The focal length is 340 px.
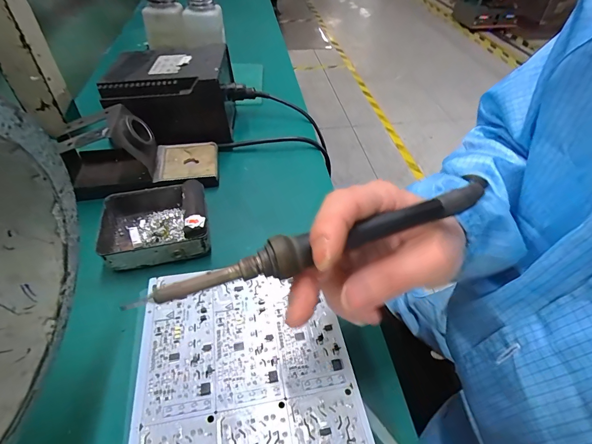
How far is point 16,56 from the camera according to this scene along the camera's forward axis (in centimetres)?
34.7

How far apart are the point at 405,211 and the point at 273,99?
35.3 centimetres

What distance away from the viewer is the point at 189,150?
1.351ft

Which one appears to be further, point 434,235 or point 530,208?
point 530,208

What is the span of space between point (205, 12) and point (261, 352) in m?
0.465

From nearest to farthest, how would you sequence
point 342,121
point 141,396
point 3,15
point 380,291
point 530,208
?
1. point 380,291
2. point 141,396
3. point 530,208
4. point 3,15
5. point 342,121

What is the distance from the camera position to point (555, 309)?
0.645ft

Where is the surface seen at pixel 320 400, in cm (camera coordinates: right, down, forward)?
(1.5, 11.0, 20.8)

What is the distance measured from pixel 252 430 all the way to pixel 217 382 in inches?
1.41

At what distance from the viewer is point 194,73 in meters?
0.384

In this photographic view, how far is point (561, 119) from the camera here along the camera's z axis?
9.28 inches

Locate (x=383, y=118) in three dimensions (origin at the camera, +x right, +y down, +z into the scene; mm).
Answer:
(494, -581, 1899)

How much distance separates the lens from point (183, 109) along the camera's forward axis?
0.391m

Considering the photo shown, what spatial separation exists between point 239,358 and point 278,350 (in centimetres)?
2.6

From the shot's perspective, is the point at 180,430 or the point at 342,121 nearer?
the point at 180,430

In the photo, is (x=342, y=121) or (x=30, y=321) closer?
(x=30, y=321)

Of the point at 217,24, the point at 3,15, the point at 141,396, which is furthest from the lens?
the point at 217,24

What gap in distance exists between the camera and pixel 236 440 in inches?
7.55

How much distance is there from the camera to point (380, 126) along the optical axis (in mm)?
1855

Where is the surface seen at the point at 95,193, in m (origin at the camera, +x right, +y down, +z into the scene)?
(-0.215, -0.031, 0.363)

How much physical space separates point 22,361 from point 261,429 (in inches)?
5.42

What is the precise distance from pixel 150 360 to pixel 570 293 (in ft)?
0.842

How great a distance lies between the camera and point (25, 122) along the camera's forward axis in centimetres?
14.2
